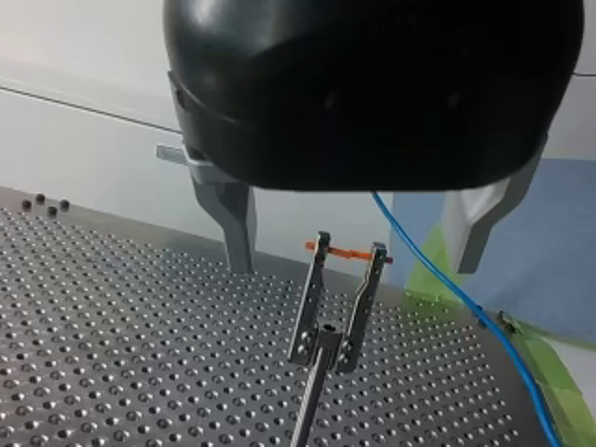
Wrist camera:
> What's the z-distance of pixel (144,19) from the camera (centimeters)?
112.0 centimeters
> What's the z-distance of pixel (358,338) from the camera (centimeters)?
25.8 centimeters
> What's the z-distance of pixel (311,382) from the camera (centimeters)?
26.4 centimeters
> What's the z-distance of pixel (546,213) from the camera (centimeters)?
96.4 centimeters
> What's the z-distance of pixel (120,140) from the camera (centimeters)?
112.4 centimeters
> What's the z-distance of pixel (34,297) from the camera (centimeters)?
46.6 centimeters
